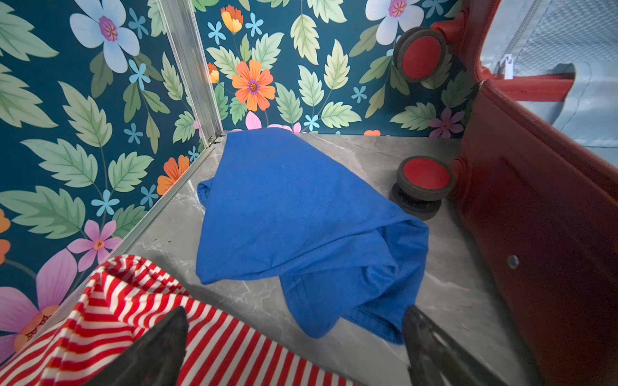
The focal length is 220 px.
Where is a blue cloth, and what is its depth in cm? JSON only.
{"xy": [299, 223], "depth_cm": 22.7}
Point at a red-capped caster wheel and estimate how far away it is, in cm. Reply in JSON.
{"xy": [419, 51], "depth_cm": 27.7}
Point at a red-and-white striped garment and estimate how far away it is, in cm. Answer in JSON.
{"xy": [132, 292], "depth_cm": 16.4}
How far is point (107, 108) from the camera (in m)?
0.284
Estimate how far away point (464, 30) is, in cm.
25.2
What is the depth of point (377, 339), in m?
0.165
